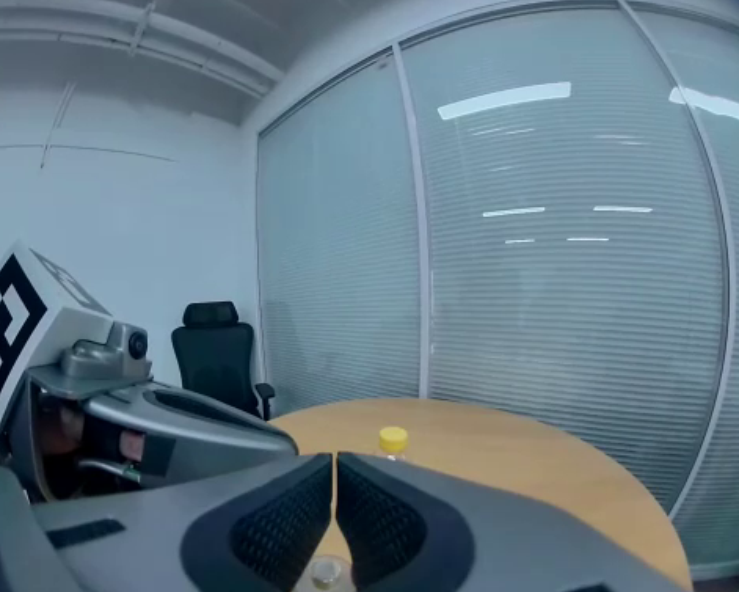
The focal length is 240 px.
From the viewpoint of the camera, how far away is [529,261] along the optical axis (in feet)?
2.350

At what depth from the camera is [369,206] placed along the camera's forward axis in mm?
1016

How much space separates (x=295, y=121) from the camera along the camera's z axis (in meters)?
1.267

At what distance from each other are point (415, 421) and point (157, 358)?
1.452 meters

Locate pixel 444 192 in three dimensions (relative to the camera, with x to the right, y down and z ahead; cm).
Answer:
(28.0, -38.3, 85.8)

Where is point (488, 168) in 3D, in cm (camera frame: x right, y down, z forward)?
(42.1, -44.8, 77.6)

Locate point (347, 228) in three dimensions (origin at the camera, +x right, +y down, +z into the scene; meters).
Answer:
(-0.095, -0.308, 1.075)

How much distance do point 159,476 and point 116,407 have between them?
0.036 metres

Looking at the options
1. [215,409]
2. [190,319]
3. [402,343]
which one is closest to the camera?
[215,409]

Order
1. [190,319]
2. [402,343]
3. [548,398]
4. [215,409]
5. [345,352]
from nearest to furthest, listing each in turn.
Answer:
[215,409] < [548,398] < [402,343] < [345,352] < [190,319]

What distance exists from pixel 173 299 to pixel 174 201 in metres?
0.642

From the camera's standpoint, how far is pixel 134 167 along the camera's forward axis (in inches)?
38.94

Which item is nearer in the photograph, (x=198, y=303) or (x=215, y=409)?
(x=215, y=409)

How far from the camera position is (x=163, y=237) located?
114.2cm

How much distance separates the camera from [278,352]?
52.59 inches

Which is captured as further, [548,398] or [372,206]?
[372,206]

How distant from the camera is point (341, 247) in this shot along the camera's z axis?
109.0 cm

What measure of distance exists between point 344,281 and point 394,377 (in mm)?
476

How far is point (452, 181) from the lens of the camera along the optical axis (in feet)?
2.768

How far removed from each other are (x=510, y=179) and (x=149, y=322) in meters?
1.854

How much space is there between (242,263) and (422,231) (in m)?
1.217

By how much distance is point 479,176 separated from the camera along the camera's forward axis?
2.606ft

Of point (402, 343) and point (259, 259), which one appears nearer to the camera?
point (402, 343)
